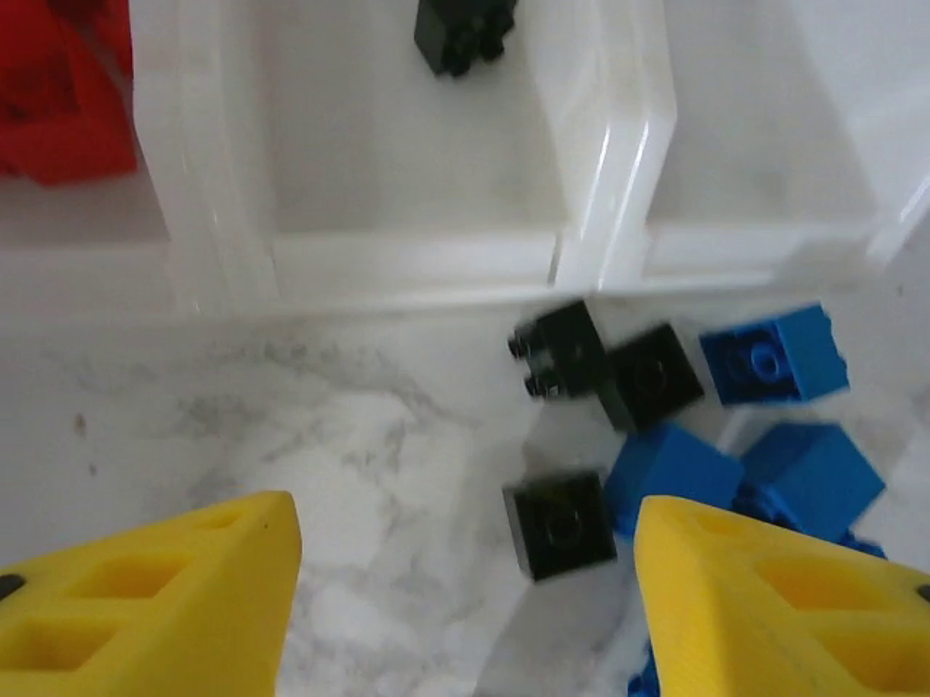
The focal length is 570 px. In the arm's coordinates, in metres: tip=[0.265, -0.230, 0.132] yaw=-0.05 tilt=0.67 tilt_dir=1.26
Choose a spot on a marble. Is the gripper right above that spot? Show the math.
Marble: at (395, 421)
Spot straight below the gripper: (405, 466)
Error right in the image: about -0.004 m
Error up in the image: about 0.016 m
Image right, in the arm's axes = (cos(yaw), sin(yaw)) = (cos(-0.05), sin(-0.05)) = (0.999, -0.050)
Image up, in the arm's axes = (-sin(yaw), cos(yaw)) = (0.050, 0.999)
Move = error right * image right + error up * image up = -0.004 * (0.999, -0.050) + 0.016 * (0.050, 0.999) = (-0.003, 0.016) m
Goal = tip + move = (0.265, -0.230) + (-0.003, 0.016) = (0.262, -0.214) m
Distance to move = sqrt((-0.003)^2 + 0.016^2) = 0.016 m
Lined up (within 0.02 m)? 0.016 < 0.02, so yes
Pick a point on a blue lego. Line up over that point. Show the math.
Blue lego: at (776, 359)
Spot straight below the gripper: (405, 466)
Error right in the image: about 0.126 m
Error up in the image: about 0.039 m
Image right, in the arm's axes = (cos(yaw), sin(yaw)) = (cos(-0.05), sin(-0.05)) = (0.999, -0.050)
Image up, in the arm's axes = (-sin(yaw), cos(yaw)) = (0.050, 0.999)
Move = error right * image right + error up * image up = 0.126 * (0.999, -0.050) + 0.039 * (0.050, 0.999) = (0.128, 0.033) m
Goal = tip + move = (0.265, -0.230) + (0.128, 0.033) = (0.393, -0.197) m
Distance to move = sqrt(0.128^2 + 0.033^2) = 0.132 m
Lined up before the move (within 0.02 m)? 0.132 >= 0.02, so no
